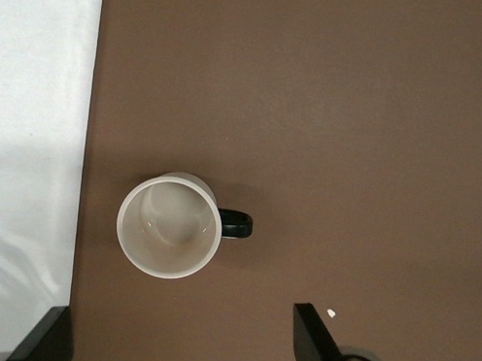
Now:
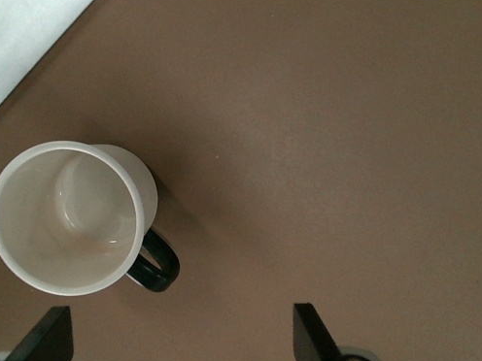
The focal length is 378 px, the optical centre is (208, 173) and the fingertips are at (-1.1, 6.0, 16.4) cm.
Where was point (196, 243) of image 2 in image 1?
[251, 199]
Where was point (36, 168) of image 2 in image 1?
[130, 214]
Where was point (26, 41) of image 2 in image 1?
[70, 151]
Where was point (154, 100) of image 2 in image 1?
[166, 131]
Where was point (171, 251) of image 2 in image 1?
[240, 213]
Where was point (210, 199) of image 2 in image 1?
[241, 166]
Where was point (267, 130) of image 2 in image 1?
[245, 100]
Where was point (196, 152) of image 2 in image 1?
[213, 144]
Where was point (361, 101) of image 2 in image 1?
[289, 42]
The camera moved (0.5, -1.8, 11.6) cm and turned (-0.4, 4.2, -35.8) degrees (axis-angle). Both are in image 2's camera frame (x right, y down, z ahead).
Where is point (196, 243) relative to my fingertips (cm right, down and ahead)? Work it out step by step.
Match in image 1: (251, 199)
Lens distortion: small
Corrected for the turn = (251, 199) rotated by (0.4, -4.2, 35.8) degrees = (202, 208)
Disparity in y = 208 - 243 = -35 px
Pixels from centre = 208 - 173 = 35 px
Depth = (focal length * move down - pixels from centre * move ahead) / disparity = (378 * (-1.8) - 35 * 11.6) / (-35) = (-680.4 - 406) / (-35) = -1086.4 / (-35) = 31.0 cm
Right of the camera = (x - centre x) * depth / focal length = (196 - 208) * 31.0 / 378 = -1.0 cm
Down from the camera = (y - centre y) * depth / focal length = (243 - 173) * 31.0 / 378 = 5.7 cm
Offset = (right, down, depth) - fingertips = (-1.0, 5.7, 31.0) - (-1.1, 6.0, 16.4) = (0.1, -0.3, 14.6) cm
Would the fingertips close on that exact spot? no
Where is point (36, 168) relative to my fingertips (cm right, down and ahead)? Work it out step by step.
Match in image 1: (130, 214)
Lens distortion: small
Corrected for the turn = (130, 214) rotated by (0.4, -4.2, 35.8) degrees = (94, 149)
Disparity in x = 94 - 36 = 58 px
Pixels from centre = 94 - 208 = -114 px
Depth = (focal length * move right - pixels from centre * move ahead) / disparity = (378 * 0.5 - (-114) * 11.6) / 58 = (189 - (-1322.4)) / 58 = 1511.4 / 58 = 26.1 cm
Right of the camera = (x - centre x) * depth / focal length = (36 - 208) * 26.1 / 378 = -11.9 cm
Down from the camera = (y - centre y) * depth / focal length = (168 - 173) * 26.1 / 378 = -0.3 cm
Offset = (right, down, depth) - fingertips = (-11.9, -0.3, 26.1) - (-1.1, 6.0, 16.4) = (-10.8, -6.3, 9.7) cm
Would the fingertips close on that exact spot? no
